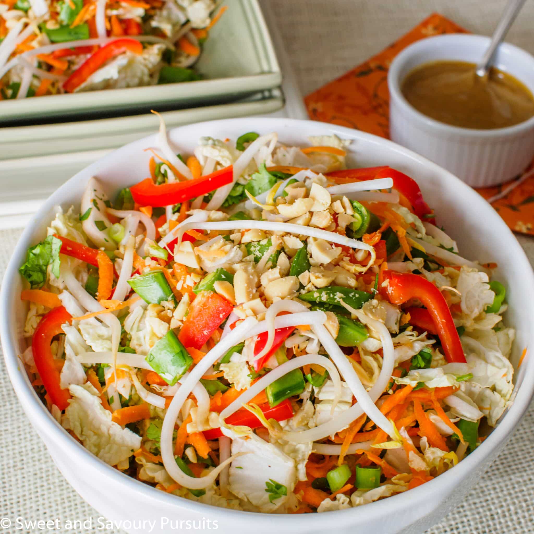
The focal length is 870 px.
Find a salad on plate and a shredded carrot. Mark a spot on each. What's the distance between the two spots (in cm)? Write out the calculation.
Salad on plate: at (266, 327), depth ≈ 35.0 cm
Shredded carrot: at (109, 309), depth ≈ 38.0 cm
Offset in the image plane ≈ 6.9 cm
Depth offset = 38.0 - 35.0 = 3.0 cm
Straight-line distance = √(offset in the image plane² + depth offset²) = √(6.9² + 3.0²) = 7.5 cm
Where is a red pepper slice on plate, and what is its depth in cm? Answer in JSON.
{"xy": [398, 184], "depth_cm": 41.7}
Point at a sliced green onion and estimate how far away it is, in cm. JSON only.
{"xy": [189, 474], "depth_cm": 35.5}
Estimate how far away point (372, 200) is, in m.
0.41
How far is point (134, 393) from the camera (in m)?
0.37
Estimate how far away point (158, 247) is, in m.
0.39
